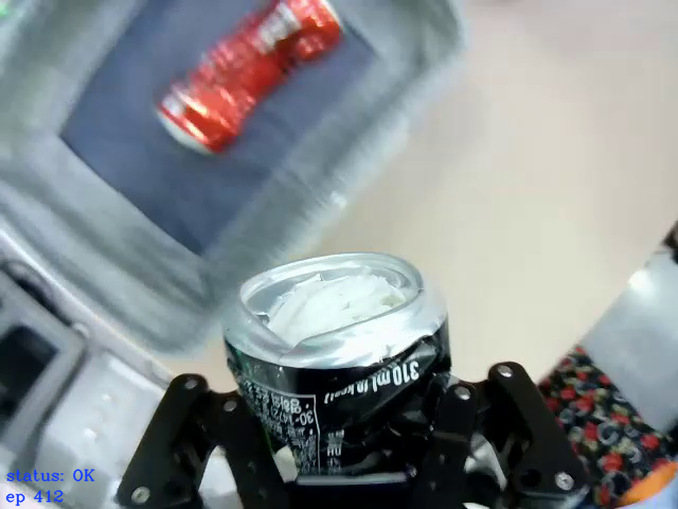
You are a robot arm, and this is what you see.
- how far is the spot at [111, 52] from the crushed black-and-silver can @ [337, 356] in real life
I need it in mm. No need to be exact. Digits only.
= 280
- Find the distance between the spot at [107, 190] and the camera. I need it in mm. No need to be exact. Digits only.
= 263
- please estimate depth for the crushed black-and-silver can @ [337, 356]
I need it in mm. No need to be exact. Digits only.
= 91
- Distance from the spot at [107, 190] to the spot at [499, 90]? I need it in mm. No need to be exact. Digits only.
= 319
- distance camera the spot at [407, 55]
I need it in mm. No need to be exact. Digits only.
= 235
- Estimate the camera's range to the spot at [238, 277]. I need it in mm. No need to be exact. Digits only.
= 290
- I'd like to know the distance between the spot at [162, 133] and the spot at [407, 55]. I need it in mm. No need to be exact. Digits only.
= 183
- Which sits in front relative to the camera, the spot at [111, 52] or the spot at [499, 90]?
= spot at [111, 52]
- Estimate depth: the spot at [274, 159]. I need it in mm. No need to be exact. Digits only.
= 267
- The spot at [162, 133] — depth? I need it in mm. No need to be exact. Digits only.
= 254
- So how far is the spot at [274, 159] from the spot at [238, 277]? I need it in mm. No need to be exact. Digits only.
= 93
